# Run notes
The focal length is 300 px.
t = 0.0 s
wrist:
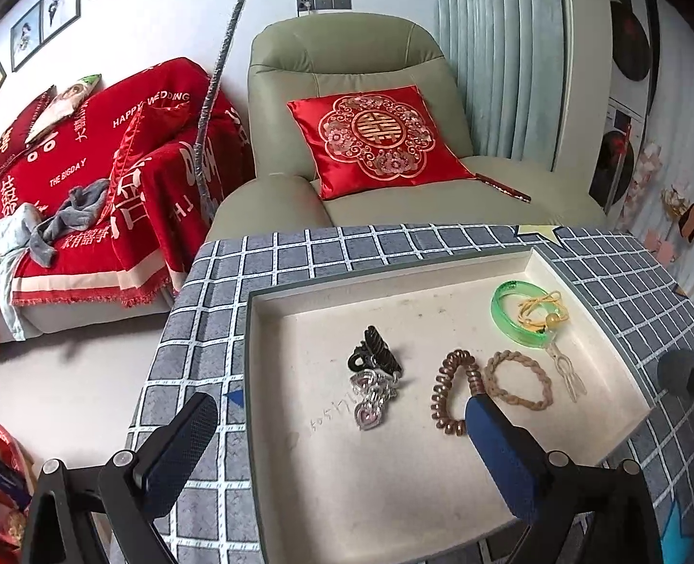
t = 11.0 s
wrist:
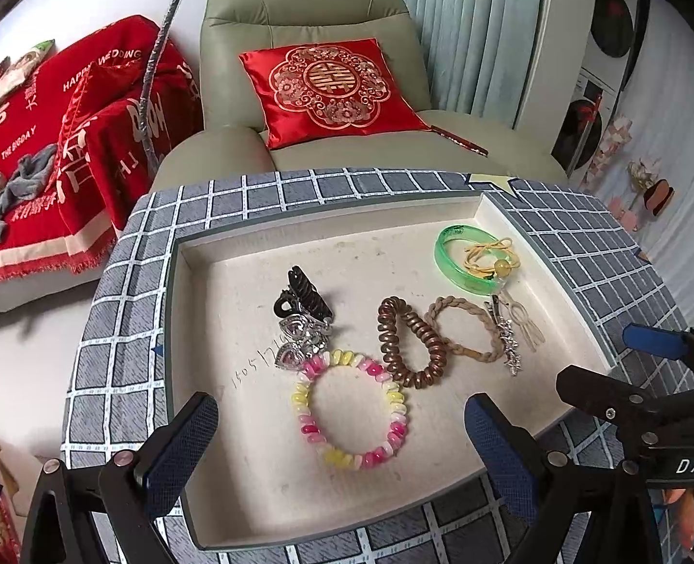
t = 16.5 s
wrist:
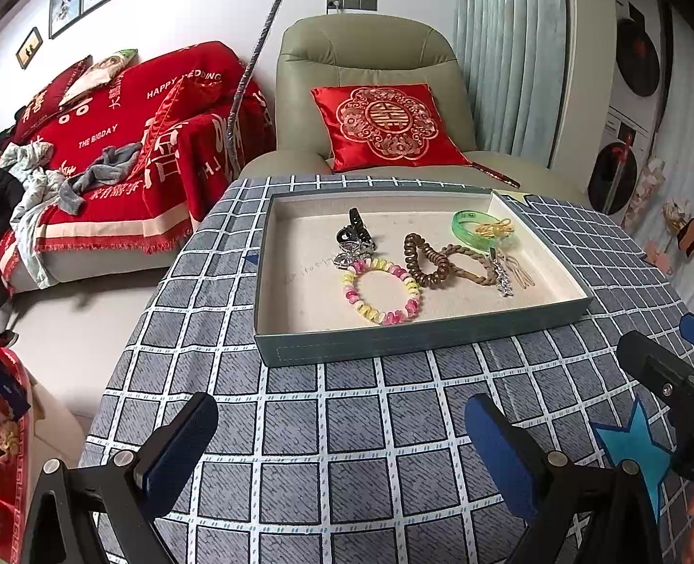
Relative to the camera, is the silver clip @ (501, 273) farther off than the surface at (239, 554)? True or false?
True.

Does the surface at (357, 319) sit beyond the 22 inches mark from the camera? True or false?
False.

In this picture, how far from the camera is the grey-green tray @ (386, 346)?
Approximately 7.7 inches.

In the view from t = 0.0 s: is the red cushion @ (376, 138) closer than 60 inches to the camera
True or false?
True.

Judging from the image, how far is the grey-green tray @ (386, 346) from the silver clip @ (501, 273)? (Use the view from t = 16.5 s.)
roughly 6.0 inches

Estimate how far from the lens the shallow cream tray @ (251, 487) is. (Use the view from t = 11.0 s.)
5.0 inches, roughly.

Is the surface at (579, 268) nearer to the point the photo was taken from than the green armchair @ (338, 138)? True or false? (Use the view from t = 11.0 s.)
True.

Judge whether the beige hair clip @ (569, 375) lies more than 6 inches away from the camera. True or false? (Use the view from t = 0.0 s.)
True.

